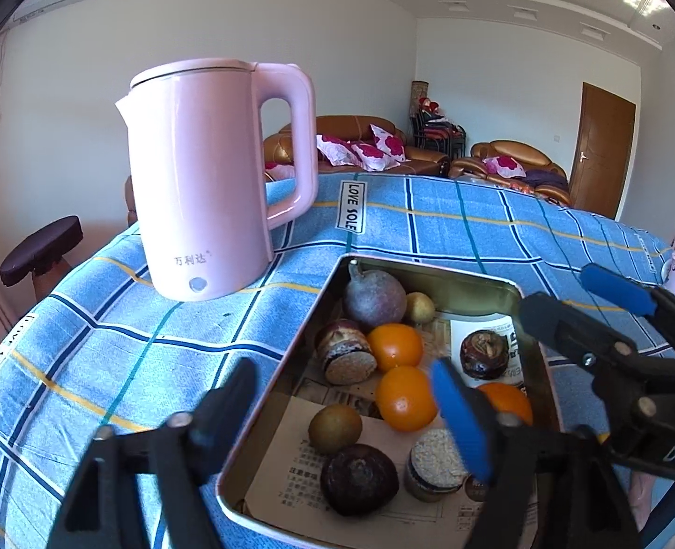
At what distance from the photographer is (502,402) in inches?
4.71

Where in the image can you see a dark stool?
(43, 247)

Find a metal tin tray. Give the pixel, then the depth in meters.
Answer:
[277,379], 0.127 meters

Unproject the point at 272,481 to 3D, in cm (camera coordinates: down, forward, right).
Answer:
(10.6, 11.7, -3.4)

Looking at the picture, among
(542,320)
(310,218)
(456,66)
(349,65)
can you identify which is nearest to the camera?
(542,320)

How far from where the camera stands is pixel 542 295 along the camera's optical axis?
3.74 inches

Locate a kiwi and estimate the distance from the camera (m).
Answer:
[336,428], 0.127 m

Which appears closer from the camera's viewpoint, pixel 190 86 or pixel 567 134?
pixel 190 86

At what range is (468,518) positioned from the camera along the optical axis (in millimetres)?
95

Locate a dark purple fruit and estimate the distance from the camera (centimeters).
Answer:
[359,480], 10.2 centimeters

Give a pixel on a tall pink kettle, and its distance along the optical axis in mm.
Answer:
(202,176), 207 mm

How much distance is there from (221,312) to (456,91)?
4604 mm

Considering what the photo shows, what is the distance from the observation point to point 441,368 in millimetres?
98

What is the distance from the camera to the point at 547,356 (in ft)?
0.610

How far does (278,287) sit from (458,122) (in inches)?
175.23

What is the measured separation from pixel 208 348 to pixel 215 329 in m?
0.021

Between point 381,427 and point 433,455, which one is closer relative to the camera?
point 433,455

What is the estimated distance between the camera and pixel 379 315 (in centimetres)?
19.4

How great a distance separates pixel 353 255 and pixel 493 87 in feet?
14.605

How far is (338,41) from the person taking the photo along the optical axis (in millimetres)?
2377

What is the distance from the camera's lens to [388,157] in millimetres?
2466

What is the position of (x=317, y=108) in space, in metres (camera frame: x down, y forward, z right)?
(-1.712, 2.600, -0.209)

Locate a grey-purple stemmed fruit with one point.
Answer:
[374,298]
